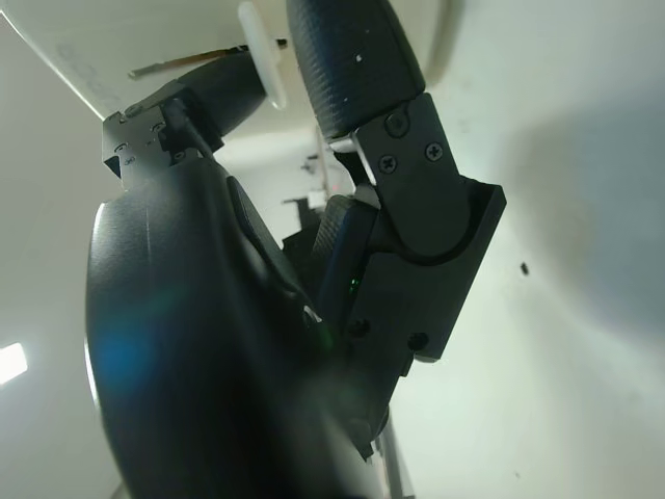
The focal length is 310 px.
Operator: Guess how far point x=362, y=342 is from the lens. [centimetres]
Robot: 7.9
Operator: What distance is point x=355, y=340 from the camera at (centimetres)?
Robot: 7.9
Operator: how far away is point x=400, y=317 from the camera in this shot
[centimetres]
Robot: 7.8
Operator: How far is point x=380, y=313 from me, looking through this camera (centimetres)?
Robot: 7.7
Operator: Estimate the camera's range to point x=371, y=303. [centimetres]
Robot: 7.7
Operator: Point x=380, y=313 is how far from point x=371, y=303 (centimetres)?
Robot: 0.4
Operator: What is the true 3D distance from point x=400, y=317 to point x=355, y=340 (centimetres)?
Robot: 1.3
